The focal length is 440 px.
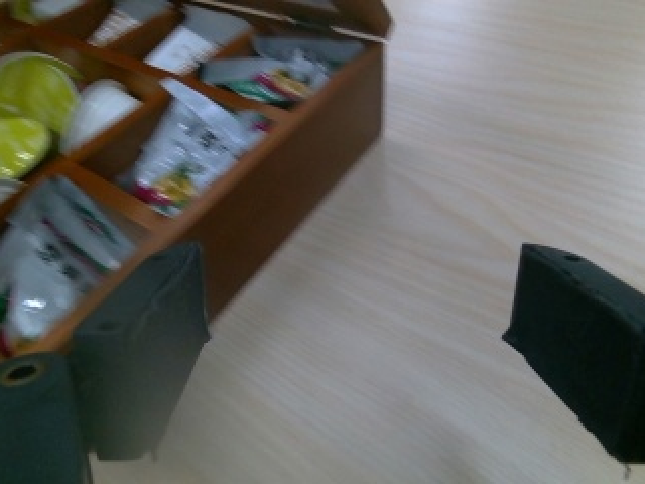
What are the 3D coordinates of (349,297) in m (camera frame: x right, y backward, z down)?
(0.011, -0.180, 0.023)

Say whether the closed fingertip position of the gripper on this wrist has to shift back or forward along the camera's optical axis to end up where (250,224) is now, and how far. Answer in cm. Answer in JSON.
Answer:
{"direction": "forward", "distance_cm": 5.9}

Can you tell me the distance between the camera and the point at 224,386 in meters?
0.162

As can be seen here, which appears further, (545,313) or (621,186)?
(621,186)

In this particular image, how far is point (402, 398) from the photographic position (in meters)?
0.153

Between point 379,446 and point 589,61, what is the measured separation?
0.255m

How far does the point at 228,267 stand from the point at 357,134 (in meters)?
0.093

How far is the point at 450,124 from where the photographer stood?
239mm

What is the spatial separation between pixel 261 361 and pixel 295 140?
0.087 m

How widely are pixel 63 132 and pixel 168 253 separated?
160mm

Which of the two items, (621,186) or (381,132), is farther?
(381,132)

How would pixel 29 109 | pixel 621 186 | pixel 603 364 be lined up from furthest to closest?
pixel 29 109
pixel 621 186
pixel 603 364

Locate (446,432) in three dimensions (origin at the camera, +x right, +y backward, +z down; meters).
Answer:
(0.041, -0.145, 0.063)

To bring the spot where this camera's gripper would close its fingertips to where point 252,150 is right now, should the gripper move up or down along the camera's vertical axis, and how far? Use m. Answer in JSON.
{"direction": "up", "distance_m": 0.040}

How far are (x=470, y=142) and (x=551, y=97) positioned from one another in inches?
2.39

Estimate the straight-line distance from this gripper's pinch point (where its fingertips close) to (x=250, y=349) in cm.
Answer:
7.6

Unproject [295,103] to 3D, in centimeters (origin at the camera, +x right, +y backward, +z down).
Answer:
(-1.2, -18.6, -5.9)

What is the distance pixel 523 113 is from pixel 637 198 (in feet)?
0.240

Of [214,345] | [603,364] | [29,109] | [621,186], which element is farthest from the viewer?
[29,109]

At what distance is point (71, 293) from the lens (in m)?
0.138

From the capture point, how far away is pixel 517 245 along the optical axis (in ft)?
0.614

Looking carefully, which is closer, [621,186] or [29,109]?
[621,186]

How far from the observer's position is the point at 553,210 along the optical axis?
19.7cm

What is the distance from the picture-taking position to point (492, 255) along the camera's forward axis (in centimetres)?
18.6

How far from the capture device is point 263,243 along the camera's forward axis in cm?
18.4

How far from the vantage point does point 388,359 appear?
162 mm

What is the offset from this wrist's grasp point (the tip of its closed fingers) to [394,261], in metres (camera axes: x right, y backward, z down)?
(0.023, -0.076, 0.002)
